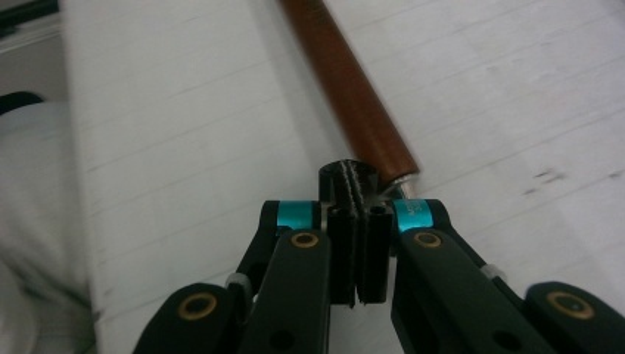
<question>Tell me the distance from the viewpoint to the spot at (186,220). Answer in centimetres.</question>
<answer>11.7 cm</answer>
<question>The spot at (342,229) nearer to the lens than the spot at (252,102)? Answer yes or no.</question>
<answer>Yes</answer>
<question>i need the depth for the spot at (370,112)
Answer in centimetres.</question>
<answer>11.2 cm</answer>
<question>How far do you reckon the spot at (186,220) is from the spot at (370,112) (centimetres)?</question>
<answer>7.7 cm</answer>
